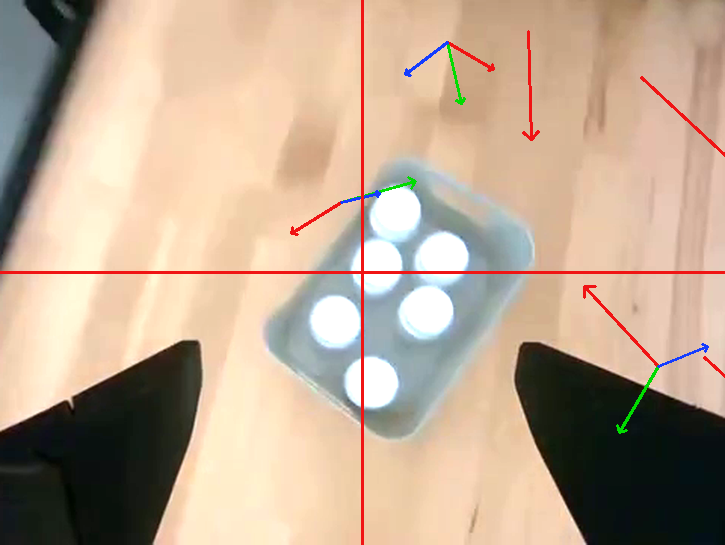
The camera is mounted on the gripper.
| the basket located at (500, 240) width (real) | 0.216 metres |
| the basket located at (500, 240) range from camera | 0.442 metres |
